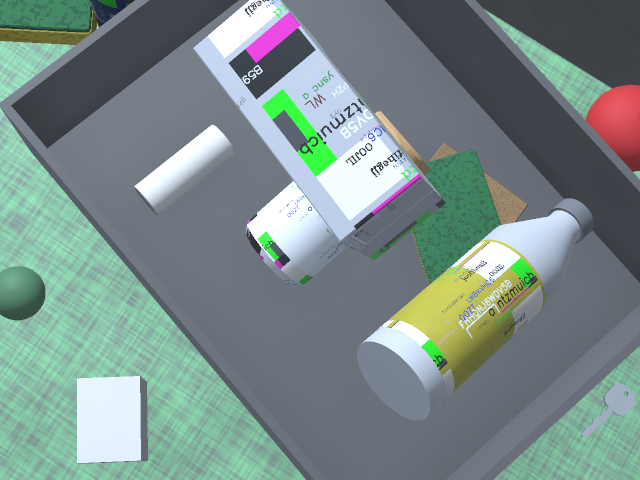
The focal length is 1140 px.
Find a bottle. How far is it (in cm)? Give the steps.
Position in the image: (471, 311)
Edge pixels: (450, 267), (512, 335)
Span in the image = √((512 - 450)² + (335 - 267)²) = 92 px
Physical span ≈ 6.0 cm
Depth = focal length · physical span / span in the image = 1140 · 6.0 / 92 = 74.3 cm
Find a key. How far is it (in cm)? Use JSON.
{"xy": [613, 406], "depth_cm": 86.5}
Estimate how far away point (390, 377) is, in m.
0.719
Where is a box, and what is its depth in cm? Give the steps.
Position in the image: (318, 127)
Edge pixels: (229, 17), (404, 236)
Span in the image = √((404 - 229)² + (236 - 17)²) = 280 px
Physical span ≈ 18.3 cm
Depth = focal length · physical span / span in the image = 1140 · 18.3 / 280 = 74.5 cm
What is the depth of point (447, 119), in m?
0.901
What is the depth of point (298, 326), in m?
0.862
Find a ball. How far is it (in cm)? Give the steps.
Position in the image: (20, 293)
Edge pixels: (23, 267), (23, 319)
Span in the image = 319 - 267 = 52 px
Physical span ≈ 3.8 cm
Depth = focal length · physical span / span in the image = 1140 · 3.8 / 52 = 83.3 cm
